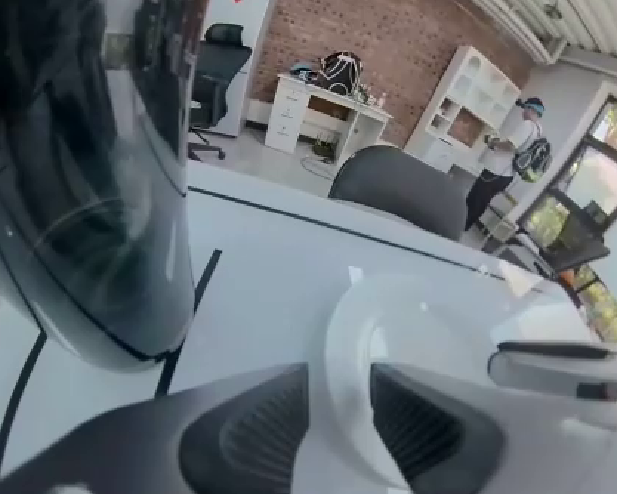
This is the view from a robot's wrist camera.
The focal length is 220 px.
I'm wondering how far point x=293, y=175 is from point x=382, y=93. Measure in inches.
54.4 in
I'm wondering how far point x=417, y=278 is from point x=444, y=191. Measure in inches.
21.2 in
I'm wondering how far point x=441, y=336 is from point x=289, y=274. Measure in inches.
5.1 in
How far into the scene is point x=441, y=336, counting from the camera in inches?
6.0 in
Give me the depth of point x=382, y=93. Measure in inches.
82.5 in
the depth at point x=444, y=191 in inches?
23.2 in
What depth would a depth sensor at the camera report for point x=417, y=278 in inches?
7.5 in
